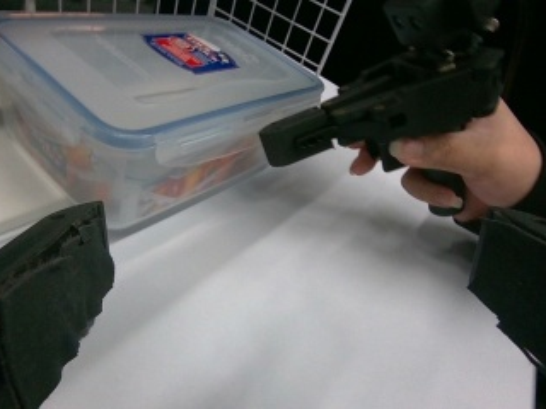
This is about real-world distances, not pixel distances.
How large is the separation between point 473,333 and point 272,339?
0.498 feet

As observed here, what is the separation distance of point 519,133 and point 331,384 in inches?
7.25

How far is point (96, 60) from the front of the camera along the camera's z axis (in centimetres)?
19.5

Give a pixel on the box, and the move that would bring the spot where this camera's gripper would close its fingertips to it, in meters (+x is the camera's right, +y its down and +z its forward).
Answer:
(142,84), offset (-0.074, -0.071, 0.079)

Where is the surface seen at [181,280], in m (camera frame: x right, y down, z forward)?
(-0.052, 0.043, 0.209)

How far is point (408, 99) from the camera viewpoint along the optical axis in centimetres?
19.7

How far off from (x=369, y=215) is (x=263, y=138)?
0.15m

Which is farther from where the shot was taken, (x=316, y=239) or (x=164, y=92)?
(x=316, y=239)

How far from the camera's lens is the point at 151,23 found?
0.822ft

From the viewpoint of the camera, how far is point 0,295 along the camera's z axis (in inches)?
2.11

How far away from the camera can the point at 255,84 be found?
23.4 cm

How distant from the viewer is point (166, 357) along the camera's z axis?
17.4cm

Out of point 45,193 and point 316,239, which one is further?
point 316,239

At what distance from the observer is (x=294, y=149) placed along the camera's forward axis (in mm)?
221

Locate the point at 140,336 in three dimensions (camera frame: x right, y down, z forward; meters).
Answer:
(-0.065, 0.064, 0.177)

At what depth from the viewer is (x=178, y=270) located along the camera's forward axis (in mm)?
213

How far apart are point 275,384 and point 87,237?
0.462ft

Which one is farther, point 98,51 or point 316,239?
point 316,239
